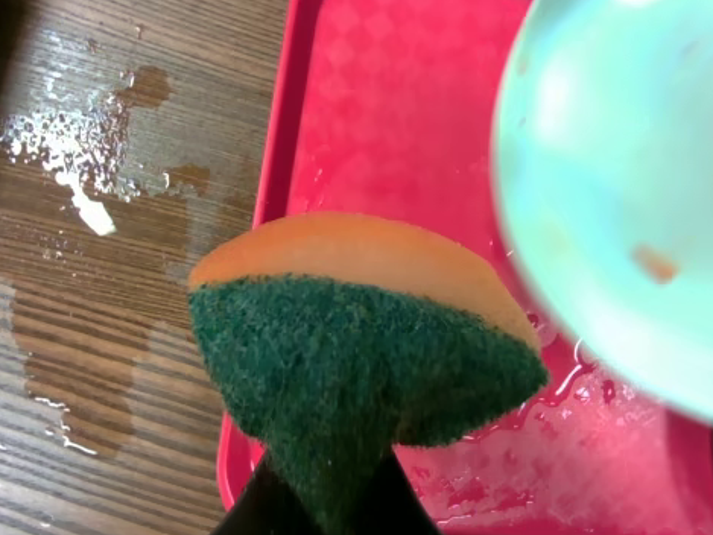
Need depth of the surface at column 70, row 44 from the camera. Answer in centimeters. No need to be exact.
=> Estimated at 22 cm.
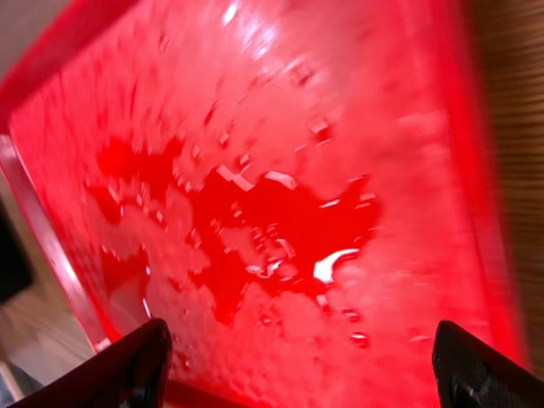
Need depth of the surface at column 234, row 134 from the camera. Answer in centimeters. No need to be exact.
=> Estimated at 18 cm.
